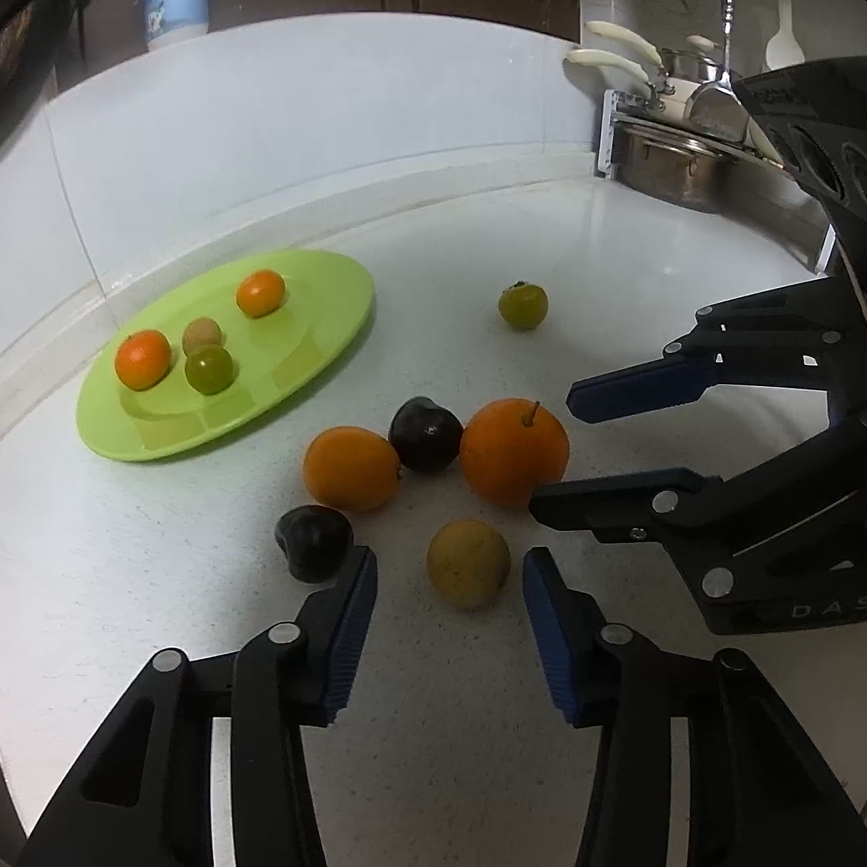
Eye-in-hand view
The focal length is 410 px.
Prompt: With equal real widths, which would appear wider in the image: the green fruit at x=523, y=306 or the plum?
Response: the plum

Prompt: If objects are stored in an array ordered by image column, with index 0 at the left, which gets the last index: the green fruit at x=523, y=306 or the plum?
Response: the green fruit

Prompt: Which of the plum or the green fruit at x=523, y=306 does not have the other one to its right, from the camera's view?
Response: the green fruit

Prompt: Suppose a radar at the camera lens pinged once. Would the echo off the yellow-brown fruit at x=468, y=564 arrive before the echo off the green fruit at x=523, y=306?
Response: yes

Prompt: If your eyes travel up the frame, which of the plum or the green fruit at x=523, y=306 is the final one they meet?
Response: the green fruit

